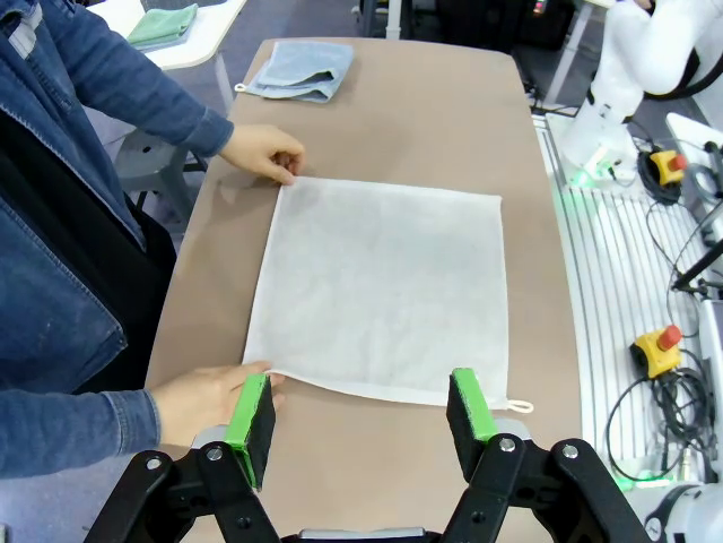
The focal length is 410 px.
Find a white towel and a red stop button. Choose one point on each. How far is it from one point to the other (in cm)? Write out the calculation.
White towel: pixel (384, 283), depth ≈ 57.2 cm
Red stop button: pixel (668, 339), depth ≈ 57.5 cm
Difference across the image ≈ 52.1 cm
Depth difference = 57.5 - 57.2 = 0.3 cm
Total distance = √(difference across the image² + depth difference²) = √(52.1² + 0.3²) = 52.1 cm
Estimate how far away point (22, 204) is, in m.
0.296
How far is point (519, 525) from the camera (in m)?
0.424
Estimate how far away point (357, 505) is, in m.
0.442
